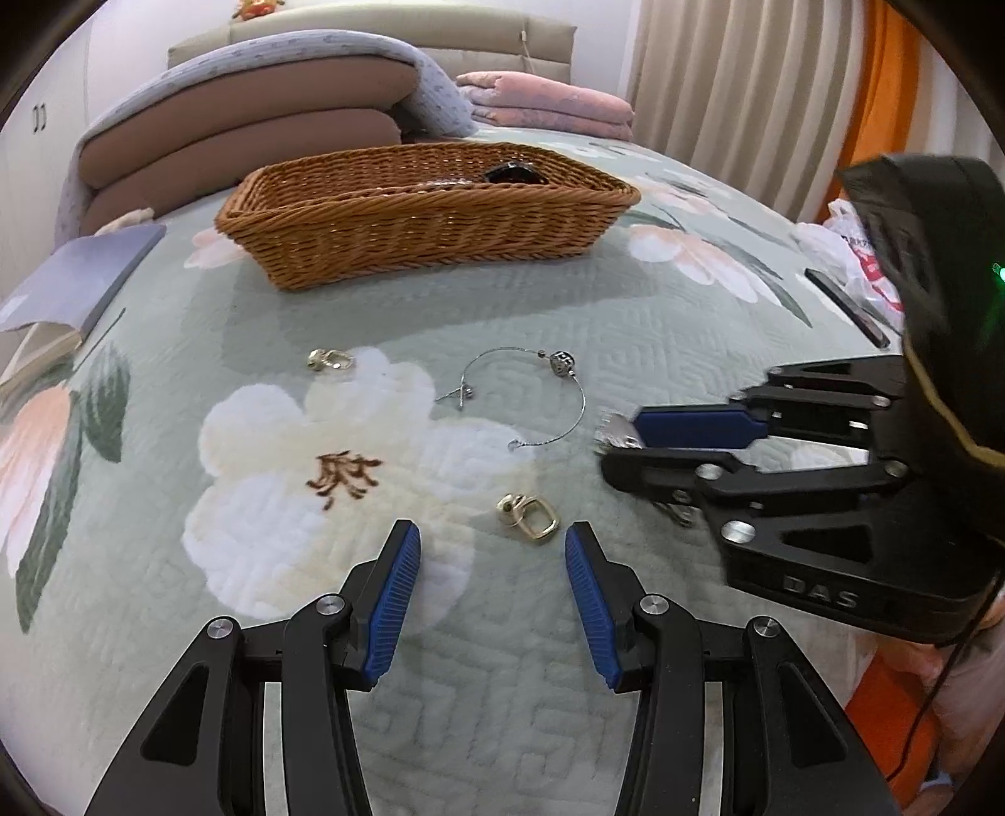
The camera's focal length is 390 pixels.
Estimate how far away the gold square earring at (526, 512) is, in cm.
13.4
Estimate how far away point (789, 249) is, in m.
0.474
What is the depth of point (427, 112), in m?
0.557
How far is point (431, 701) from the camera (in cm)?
9.0
